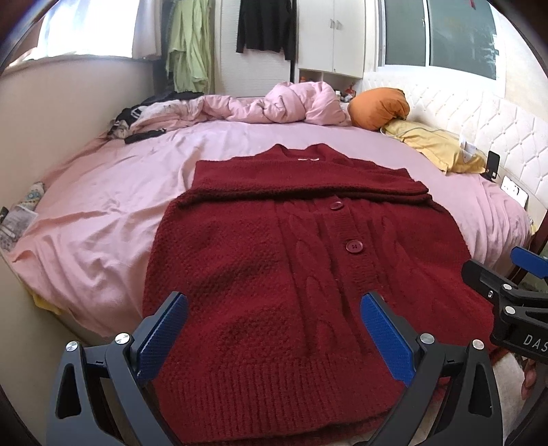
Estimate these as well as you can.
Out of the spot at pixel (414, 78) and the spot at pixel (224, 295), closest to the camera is the spot at pixel (224, 295).
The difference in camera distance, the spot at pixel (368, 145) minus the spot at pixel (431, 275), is 0.503 metres.
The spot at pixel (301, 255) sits 0.245 metres from the camera.
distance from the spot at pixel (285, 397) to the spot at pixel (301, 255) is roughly 0.160 metres
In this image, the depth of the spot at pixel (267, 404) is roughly 0.110 metres.
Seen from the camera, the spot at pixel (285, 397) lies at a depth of 0.114 metres.
